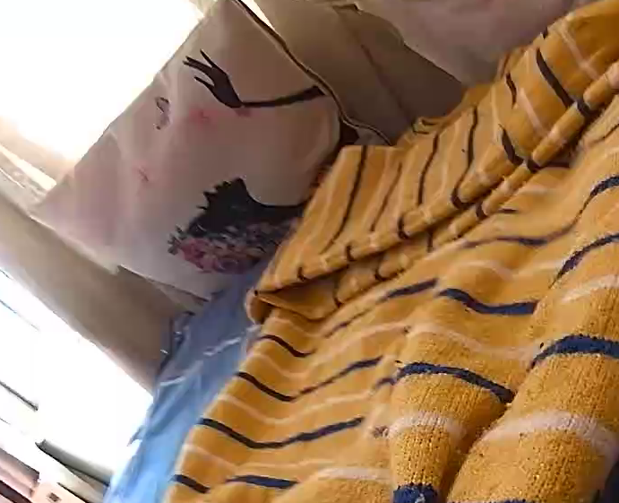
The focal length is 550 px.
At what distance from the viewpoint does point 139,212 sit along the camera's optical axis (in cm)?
60.9

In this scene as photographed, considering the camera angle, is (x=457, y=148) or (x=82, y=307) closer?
(x=457, y=148)

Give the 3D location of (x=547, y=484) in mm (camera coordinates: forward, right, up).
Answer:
(83, 41, -40)

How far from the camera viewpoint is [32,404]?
1612mm

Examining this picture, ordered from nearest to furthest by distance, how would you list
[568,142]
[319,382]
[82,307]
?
1. [568,142]
2. [319,382]
3. [82,307]

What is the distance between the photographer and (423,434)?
126 millimetres

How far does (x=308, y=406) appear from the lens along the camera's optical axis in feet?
0.979

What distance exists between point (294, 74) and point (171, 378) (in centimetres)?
39.4

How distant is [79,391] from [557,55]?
4.217 ft

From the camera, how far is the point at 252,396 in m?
0.334

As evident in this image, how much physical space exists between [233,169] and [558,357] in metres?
0.490

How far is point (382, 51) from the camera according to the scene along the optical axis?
0.562 m

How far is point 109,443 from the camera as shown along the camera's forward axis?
4.697ft

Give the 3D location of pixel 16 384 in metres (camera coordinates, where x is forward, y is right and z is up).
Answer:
(1.584, -0.972, -0.353)

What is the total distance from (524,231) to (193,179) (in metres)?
0.408

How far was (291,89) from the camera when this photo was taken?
1.694 feet

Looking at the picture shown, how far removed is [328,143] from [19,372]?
1.443 m

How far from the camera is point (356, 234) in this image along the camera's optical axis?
37.6 centimetres

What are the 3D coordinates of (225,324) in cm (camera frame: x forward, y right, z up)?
(62.9, -9.8, -8.0)

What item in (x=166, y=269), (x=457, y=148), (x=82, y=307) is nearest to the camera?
(x=457, y=148)

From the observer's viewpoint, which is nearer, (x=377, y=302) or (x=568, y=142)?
(x=568, y=142)

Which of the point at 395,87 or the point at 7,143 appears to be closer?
the point at 395,87

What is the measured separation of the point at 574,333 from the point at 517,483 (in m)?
0.038
